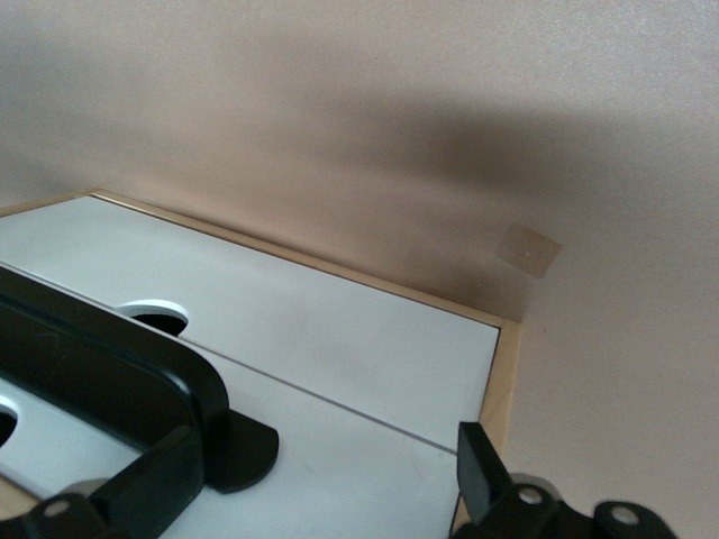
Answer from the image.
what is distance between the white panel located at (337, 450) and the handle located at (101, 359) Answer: 9.4 cm
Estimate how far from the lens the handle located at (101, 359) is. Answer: 15.9 cm
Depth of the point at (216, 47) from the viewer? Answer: 26.3 cm
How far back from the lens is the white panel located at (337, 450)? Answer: 16.7 cm
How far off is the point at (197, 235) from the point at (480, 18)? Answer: 21.5 cm
